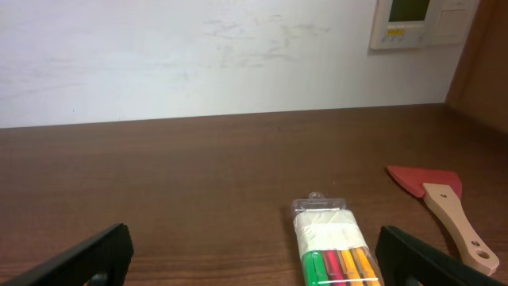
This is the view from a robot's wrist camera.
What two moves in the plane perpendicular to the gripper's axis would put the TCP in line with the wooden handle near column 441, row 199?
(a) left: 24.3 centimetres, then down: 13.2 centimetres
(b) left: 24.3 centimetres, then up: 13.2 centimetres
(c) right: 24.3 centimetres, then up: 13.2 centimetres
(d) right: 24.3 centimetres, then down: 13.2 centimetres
(d) right: 24.3 centimetres, then down: 13.2 centimetres
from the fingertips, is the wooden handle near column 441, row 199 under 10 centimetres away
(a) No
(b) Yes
(a) No
